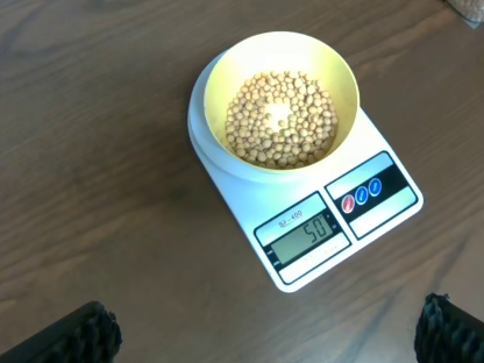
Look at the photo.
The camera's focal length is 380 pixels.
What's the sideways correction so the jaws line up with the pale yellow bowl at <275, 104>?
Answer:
right 6 millimeters
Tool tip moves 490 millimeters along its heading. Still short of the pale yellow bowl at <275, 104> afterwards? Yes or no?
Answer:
no
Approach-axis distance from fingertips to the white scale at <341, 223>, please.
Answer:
210 millimeters
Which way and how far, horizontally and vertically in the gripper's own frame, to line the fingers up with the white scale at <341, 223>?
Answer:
right 64 millimeters and down 97 millimeters
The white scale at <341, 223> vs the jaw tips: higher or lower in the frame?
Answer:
higher
